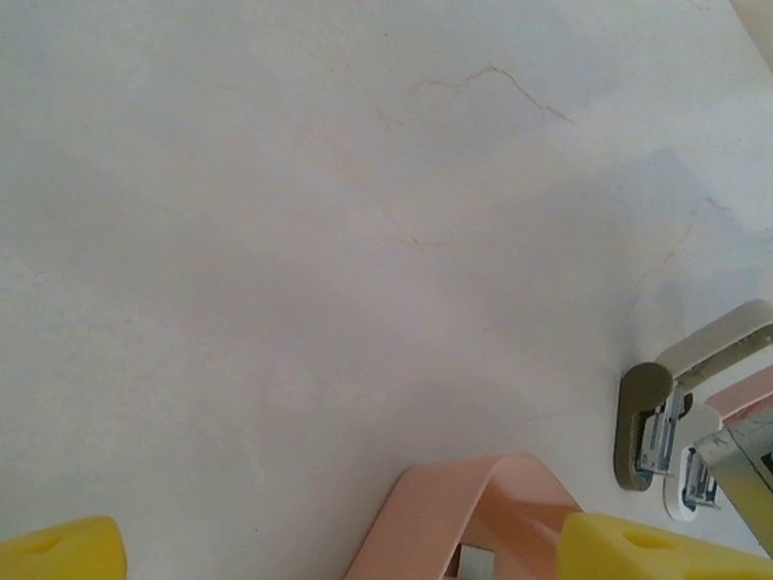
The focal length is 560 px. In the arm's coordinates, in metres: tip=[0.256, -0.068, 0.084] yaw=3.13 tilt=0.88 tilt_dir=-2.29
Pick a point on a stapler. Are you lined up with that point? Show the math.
Stapler: at (654, 424)
Going straight down, the gripper lands at: (177, 505)
Gap right in the image ~ 0.246 m
Gap up in the image ~ 0.023 m
Image right, in the arm's axes = (cos(yaw), sin(yaw)) = (cos(3.13), sin(3.13)) = (-1.000, 0.012)
Image up, in the arm's axes = (-sin(yaw), cos(yaw)) = (-0.012, -1.000)
Move = gap right * image right + gap up * image up = 0.246 * (-1.000, 0.012) + 0.023 * (-0.012, -1.000) = (-0.246, -0.020) m
Goal = tip + move = (0.256, -0.068) + (-0.246, -0.020) = (0.010, -0.088) m
Distance to move = sqrt((-0.246)**2 + (-0.020)**2) = 0.247 m
Lined up (within 0.02 m)? 0.247 >= 0.02, so no
